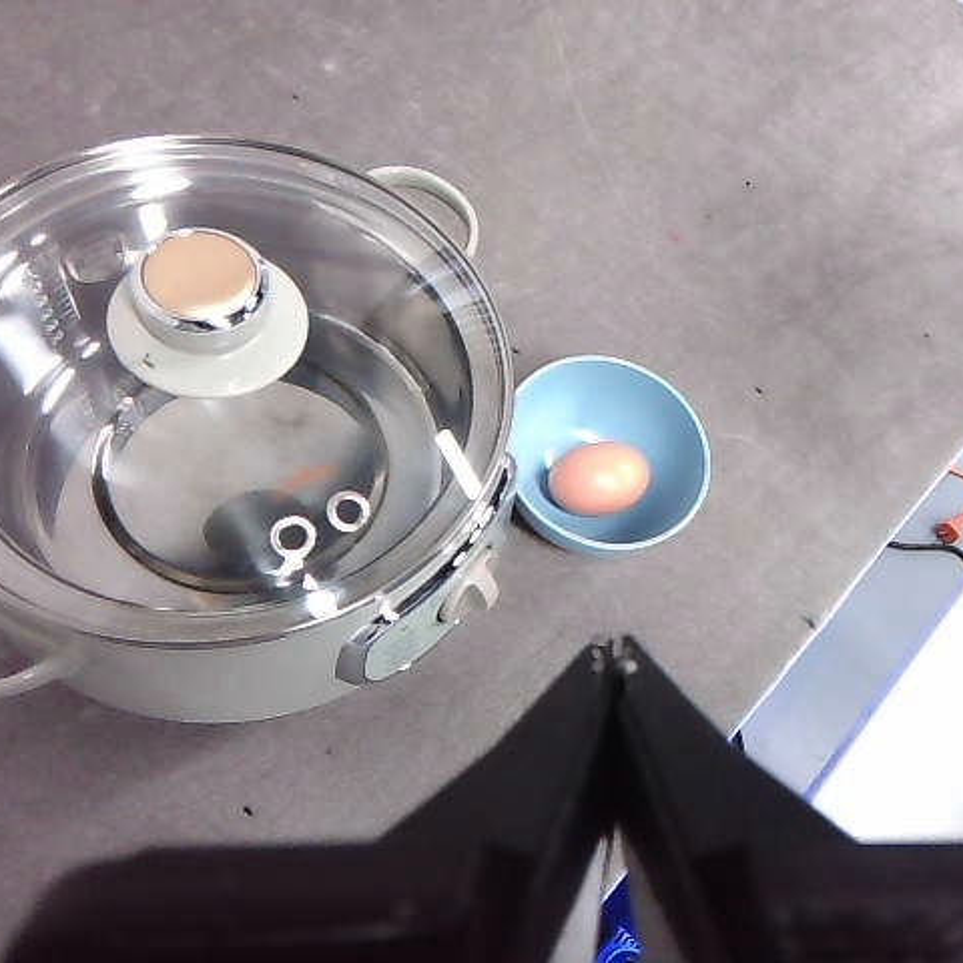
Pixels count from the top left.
In Hebrew reading order, which of the lid near column 233, row 382 or the egg near column 604, row 476 would be read first?
The egg
Should a gripper that must stay clear of the egg near column 604, row 476 avoid moving left from the lid near column 233, row 382, as seen by the camera?
No
